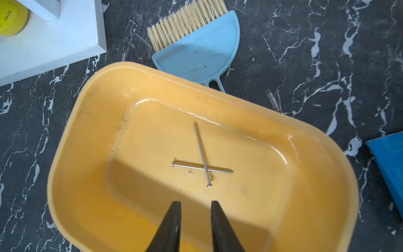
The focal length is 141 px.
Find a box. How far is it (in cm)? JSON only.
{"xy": [71, 135], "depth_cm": 14.3}
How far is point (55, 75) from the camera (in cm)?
23.7
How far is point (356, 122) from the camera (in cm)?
15.8
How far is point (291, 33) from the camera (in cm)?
18.0
